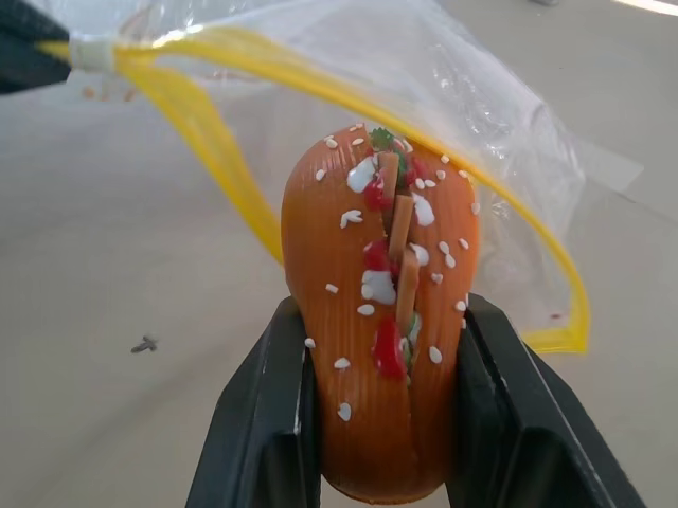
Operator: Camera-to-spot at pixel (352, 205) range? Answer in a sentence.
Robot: That's 6.8cm.
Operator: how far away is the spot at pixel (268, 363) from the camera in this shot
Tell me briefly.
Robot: Roughly 6.3cm from the viewpoint.
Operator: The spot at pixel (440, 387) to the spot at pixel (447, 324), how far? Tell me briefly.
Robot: roughly 1.0cm
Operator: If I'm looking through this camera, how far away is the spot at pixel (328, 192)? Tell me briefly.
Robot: About 7.1cm.
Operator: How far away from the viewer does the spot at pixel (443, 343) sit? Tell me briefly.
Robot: Looks like 6.4cm.
